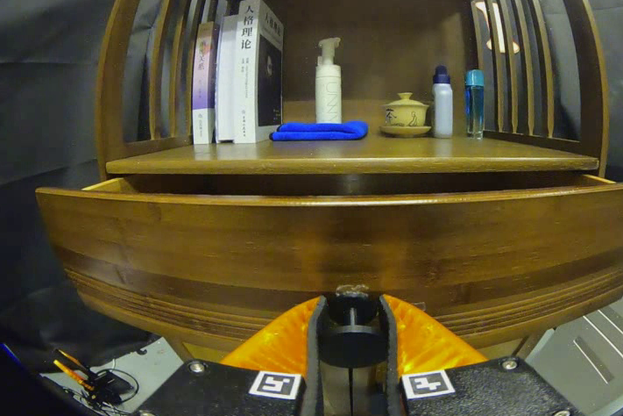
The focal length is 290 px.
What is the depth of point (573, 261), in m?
0.142
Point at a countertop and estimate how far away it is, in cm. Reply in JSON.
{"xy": [353, 158], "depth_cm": 22.7}
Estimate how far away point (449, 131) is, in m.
0.456
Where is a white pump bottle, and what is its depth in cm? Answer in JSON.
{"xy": [327, 82], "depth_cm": 44.8}
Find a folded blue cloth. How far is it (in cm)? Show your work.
Position in the image: (321, 132)
Edges: (274, 132), (367, 130)
Apparent size = √((367 − 274)² + (132 − 130)²) = 93 px
True size ≈ 14.3 cm
Distance = focal length × true size ÷ apparent size = 290 × 14.3 ÷ 93 = 44.6 cm
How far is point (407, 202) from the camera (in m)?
0.134
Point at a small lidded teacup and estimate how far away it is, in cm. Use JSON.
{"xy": [405, 114], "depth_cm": 44.7}
